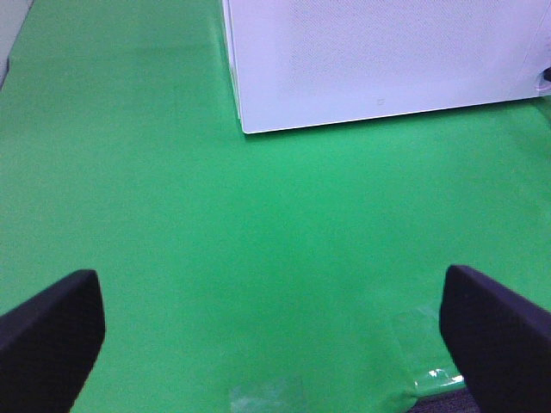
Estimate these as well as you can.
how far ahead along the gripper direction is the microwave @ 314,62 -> Roughly 39.0 centimetres.
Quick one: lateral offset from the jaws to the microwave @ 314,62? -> 5.1 centimetres right.
